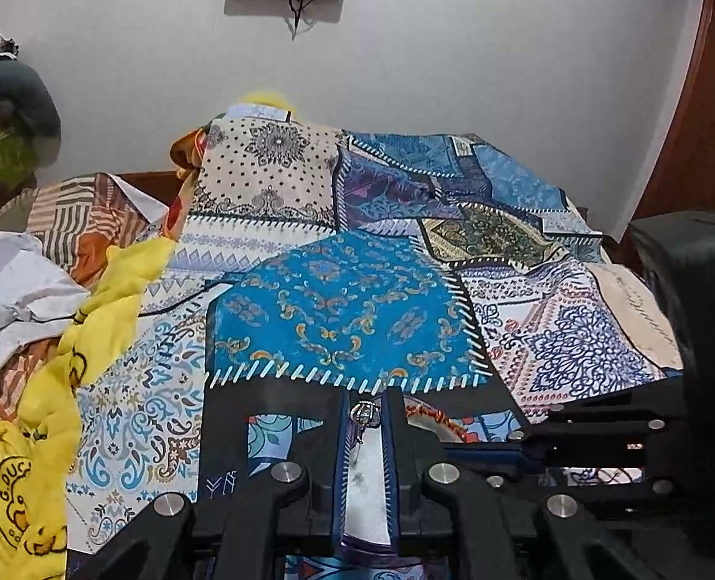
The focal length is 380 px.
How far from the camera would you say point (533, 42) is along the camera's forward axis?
1259mm

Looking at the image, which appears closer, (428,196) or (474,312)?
(474,312)

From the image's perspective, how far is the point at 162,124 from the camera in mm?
1246

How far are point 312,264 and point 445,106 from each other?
1.367 m

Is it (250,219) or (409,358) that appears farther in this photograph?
(250,219)

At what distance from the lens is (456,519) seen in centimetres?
6.3

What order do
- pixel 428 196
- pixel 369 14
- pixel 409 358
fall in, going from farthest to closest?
pixel 369 14 > pixel 428 196 > pixel 409 358

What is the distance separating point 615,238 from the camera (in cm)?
203.8

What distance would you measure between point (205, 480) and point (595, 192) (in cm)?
226.7

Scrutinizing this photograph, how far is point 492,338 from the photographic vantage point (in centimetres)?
32.7

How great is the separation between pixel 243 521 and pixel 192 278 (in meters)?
0.415

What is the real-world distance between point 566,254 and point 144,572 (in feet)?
1.583

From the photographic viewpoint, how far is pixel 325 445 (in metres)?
0.089

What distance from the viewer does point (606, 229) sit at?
2016 millimetres

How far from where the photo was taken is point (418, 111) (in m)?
1.423

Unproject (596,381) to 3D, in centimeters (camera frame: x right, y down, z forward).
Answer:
(17.8, 6.7, 23.8)

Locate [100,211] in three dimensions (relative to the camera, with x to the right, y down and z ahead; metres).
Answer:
(-0.607, -0.191, 0.743)

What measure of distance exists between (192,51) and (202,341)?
1.332 metres

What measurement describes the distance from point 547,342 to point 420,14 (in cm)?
139.0

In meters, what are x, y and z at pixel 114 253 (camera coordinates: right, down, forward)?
(-0.391, -0.062, 0.524)

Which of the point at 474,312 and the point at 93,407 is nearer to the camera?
the point at 93,407

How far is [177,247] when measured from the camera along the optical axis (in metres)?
0.479

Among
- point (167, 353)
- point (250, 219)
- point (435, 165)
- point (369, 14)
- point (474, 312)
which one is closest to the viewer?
point (167, 353)
